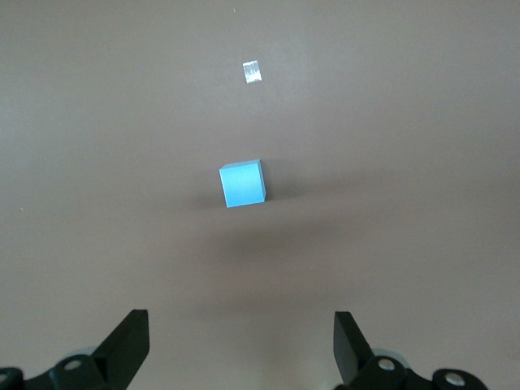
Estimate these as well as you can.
Q1. Calculate the gripper-frame translation, excluding approach, that aligns the gripper with the blue block seen at column 242, row 183. Use centimetres. Return JSON. Use signs: + is left and up.
A1. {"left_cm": 2.1, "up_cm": 5.8}

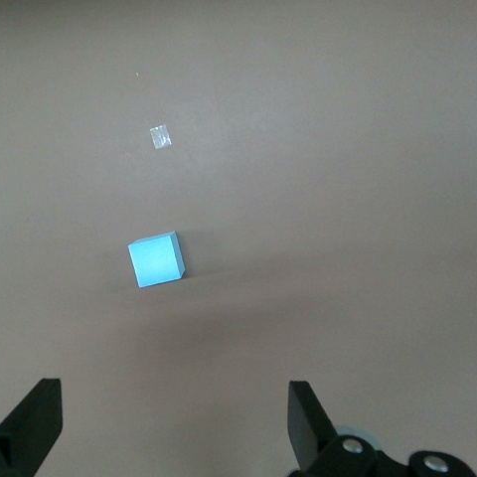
Q2. Calculate the gripper-frame translation, excluding approach, that aligns the gripper with the small pale scrap seen at column 162, row 137. Use centimetres. Return JSON. Positive means left and up.
A2. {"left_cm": 4.5, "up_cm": 17.8}

